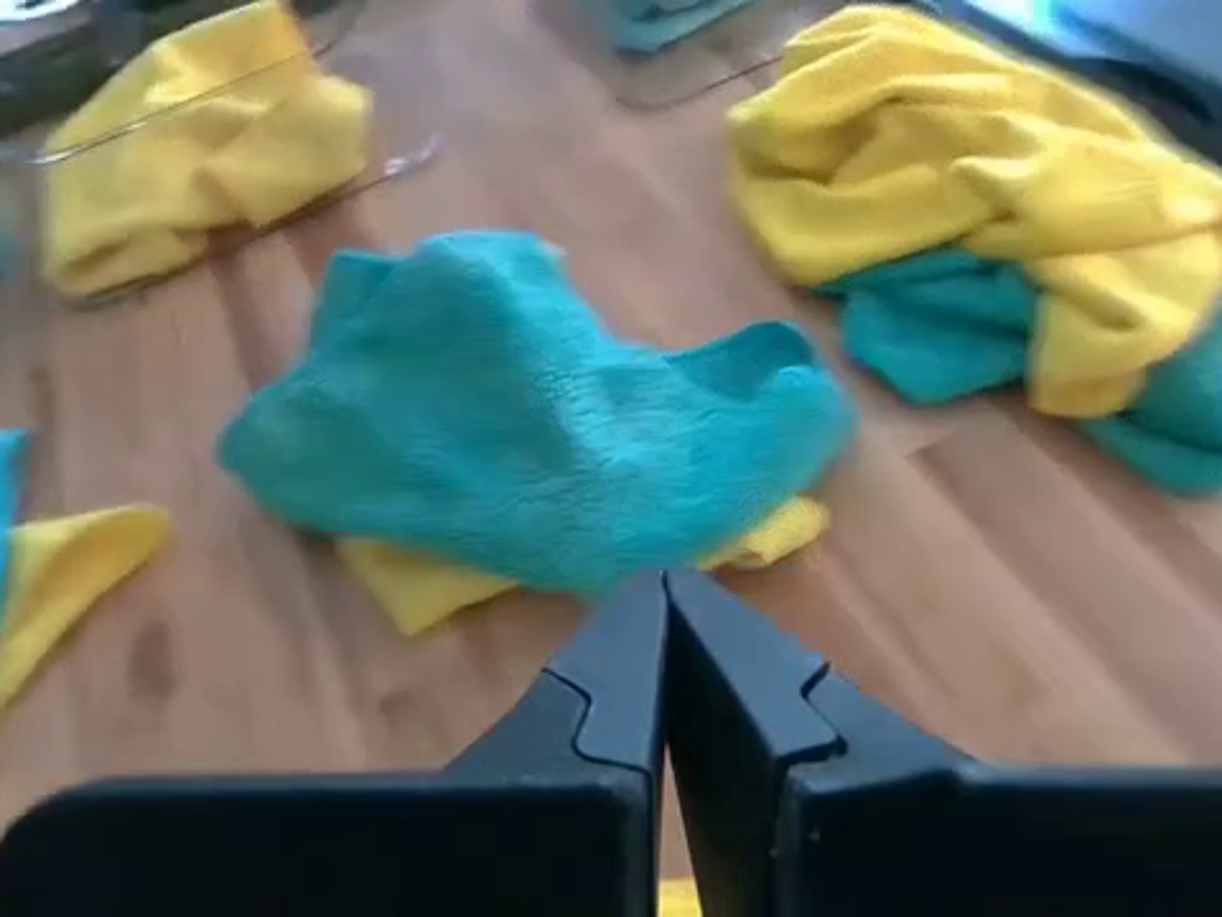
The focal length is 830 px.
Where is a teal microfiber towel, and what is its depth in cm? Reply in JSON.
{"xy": [505, 441], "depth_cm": 28.4}
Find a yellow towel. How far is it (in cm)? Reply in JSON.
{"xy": [917, 143], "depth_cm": 35.0}
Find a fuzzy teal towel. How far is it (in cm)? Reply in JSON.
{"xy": [940, 306], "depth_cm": 32.8}
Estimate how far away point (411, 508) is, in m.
0.28
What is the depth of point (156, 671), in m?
0.31
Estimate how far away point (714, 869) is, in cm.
7.9
